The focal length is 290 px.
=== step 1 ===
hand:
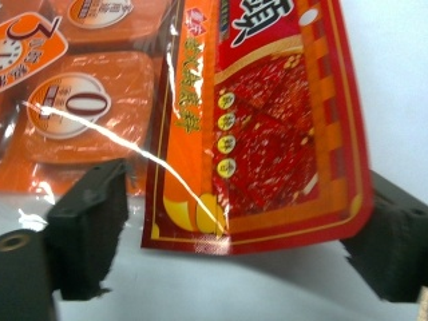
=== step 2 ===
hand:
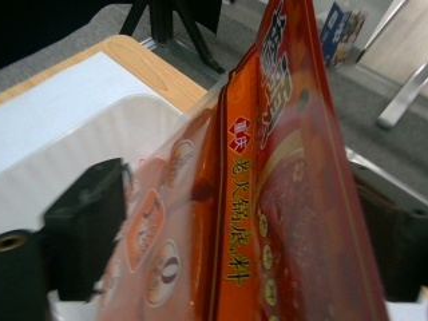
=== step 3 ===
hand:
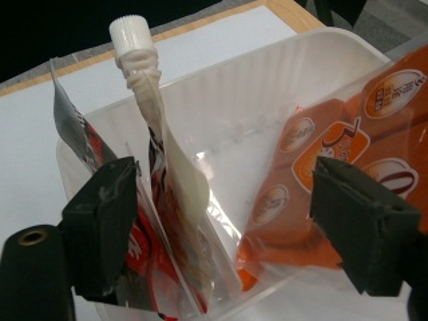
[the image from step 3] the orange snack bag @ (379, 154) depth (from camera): 157 mm
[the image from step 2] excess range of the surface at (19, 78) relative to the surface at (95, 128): 893 mm
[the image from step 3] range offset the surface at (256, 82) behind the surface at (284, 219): 56 mm
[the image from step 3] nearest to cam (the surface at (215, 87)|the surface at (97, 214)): the surface at (97, 214)
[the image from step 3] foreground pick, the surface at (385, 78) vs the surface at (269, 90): the surface at (385, 78)
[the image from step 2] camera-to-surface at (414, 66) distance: 1493 mm
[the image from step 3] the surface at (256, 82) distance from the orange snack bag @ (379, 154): 121 mm
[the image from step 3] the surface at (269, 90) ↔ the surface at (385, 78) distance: 95 mm
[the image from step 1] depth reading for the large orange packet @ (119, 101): 132 mm
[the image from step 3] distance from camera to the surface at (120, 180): 81 mm
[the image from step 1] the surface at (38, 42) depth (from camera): 149 mm
